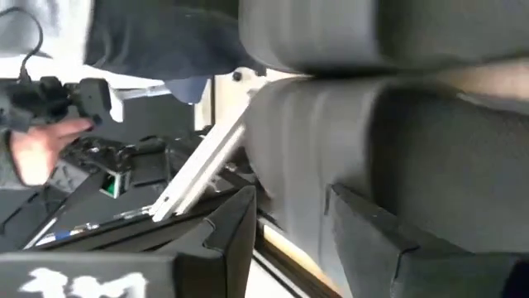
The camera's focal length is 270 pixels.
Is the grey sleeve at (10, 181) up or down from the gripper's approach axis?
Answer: Down
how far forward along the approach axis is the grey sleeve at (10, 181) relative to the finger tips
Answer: 0.187 meters
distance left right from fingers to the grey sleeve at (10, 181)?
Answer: Left by 0.316 meters
